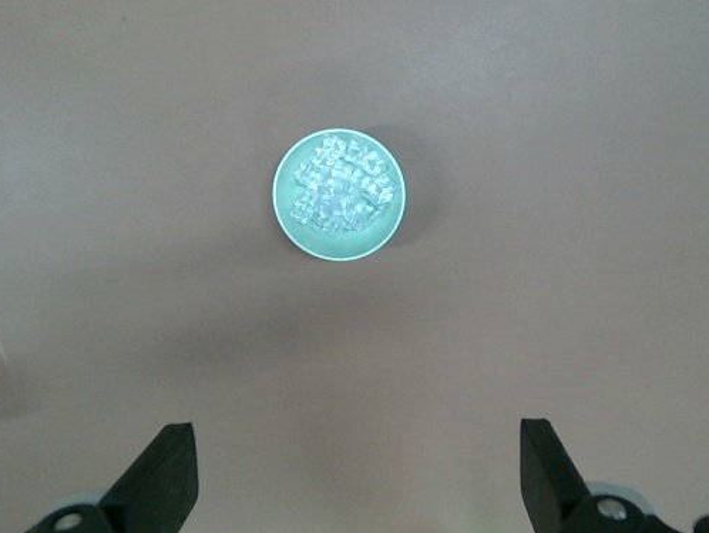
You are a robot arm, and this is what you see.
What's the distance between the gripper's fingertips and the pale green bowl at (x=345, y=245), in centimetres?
Distance is 42.6 cm.
